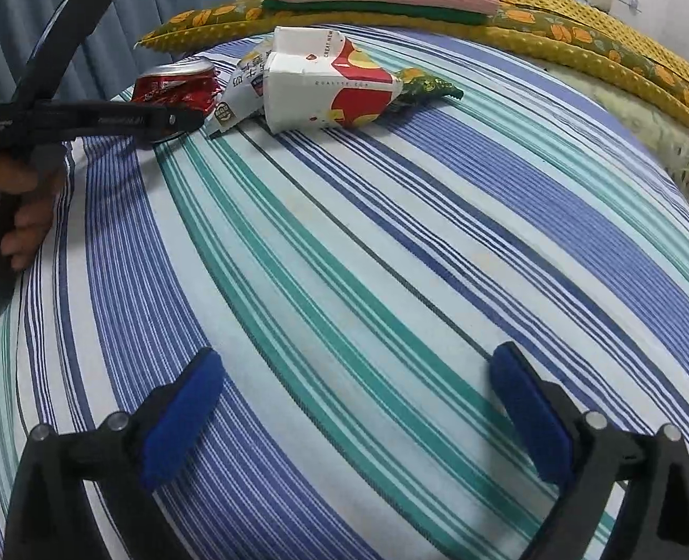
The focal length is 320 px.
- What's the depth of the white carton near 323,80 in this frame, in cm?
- 16.0cm.
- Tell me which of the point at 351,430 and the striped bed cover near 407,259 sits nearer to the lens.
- The point at 351,430.
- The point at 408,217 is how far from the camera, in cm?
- 15.1cm.
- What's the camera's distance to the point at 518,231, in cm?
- 14.4cm.
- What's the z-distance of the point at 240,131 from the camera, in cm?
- 20.5cm.
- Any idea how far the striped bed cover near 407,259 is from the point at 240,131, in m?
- 0.156m.
